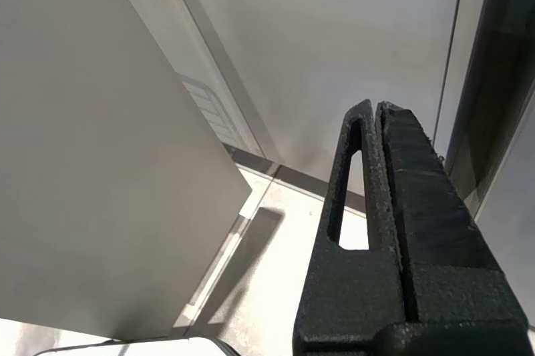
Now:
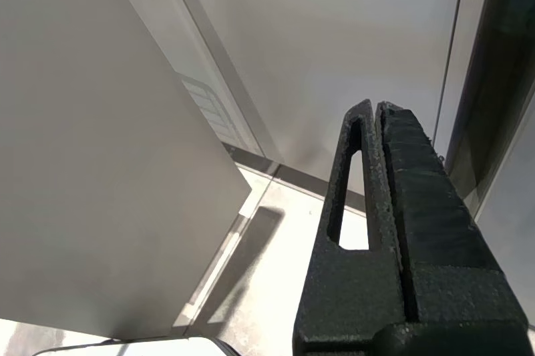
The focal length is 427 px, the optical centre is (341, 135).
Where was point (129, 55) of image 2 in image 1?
[129, 56]
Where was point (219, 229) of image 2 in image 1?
[219, 230]
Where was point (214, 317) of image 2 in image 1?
[215, 317]
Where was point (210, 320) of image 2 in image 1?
[211, 320]
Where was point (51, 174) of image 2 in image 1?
[51, 174]
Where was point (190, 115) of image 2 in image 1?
[190, 116]
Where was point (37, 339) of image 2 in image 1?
[37, 340]
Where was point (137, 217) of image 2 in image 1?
[137, 217]
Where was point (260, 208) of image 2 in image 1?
[260, 209]
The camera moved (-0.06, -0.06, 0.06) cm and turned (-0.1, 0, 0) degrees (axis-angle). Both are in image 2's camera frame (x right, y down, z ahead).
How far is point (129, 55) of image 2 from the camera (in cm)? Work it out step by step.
In image 1: (129, 56)
Lens distortion: small
Corrected for the turn = (129, 56) rotated by (0.1, 0, 0) degrees = (129, 55)
Shift in x = 129 - 129 = 0 px, too small to triangulate
Depth by eye ≈ 43.3 cm
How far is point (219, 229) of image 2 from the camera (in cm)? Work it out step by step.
In image 1: (219, 230)
Lens distortion: small
Corrected for the turn = (219, 230) rotated by (0.1, 0, 0) degrees = (219, 229)
Shift in x = 219 - 219 = 0 px, too small to triangulate
Depth by eye ≈ 74.2 cm
